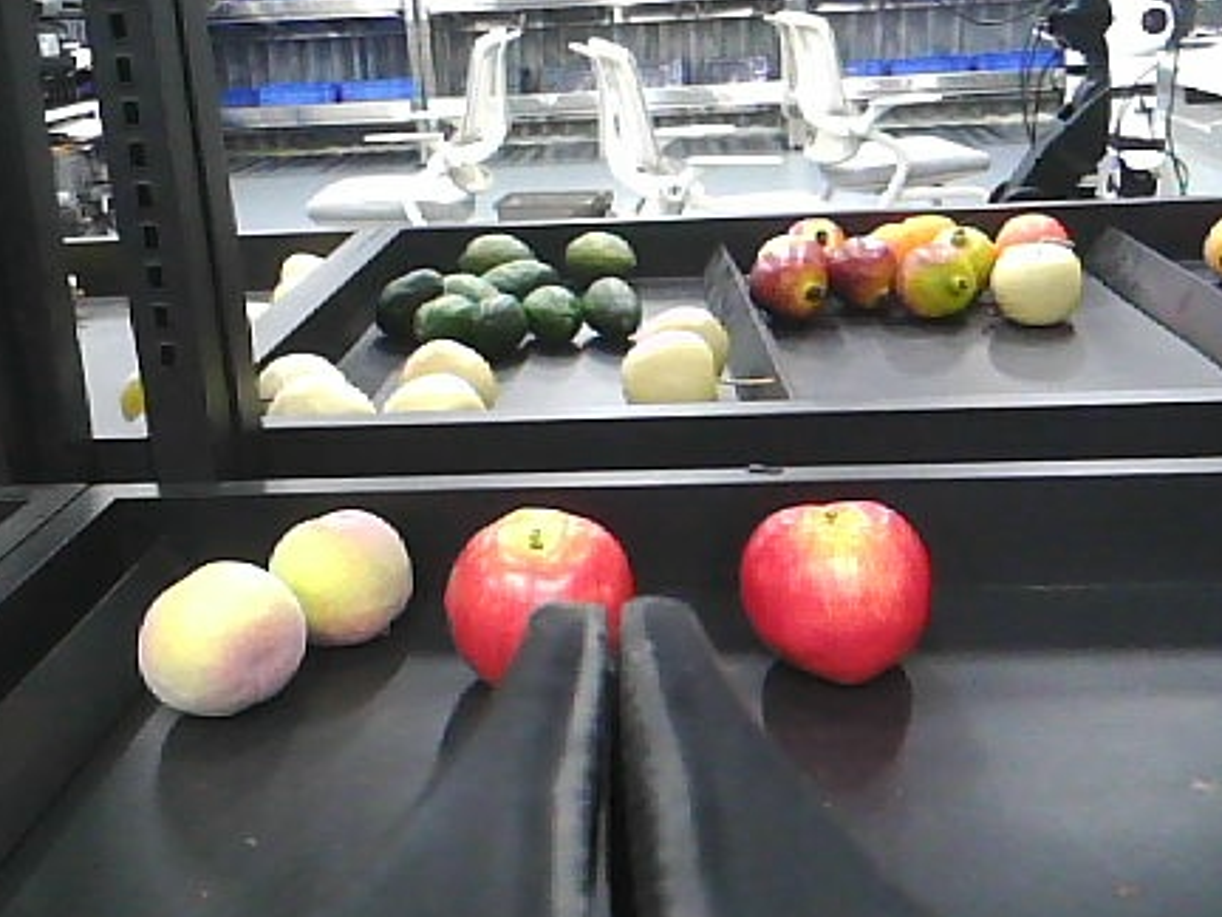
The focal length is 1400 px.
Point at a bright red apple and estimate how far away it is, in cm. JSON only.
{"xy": [861, 270], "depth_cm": 139.9}
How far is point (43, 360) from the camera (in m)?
0.911
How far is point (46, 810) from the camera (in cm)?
65.8
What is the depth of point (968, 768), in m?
0.645
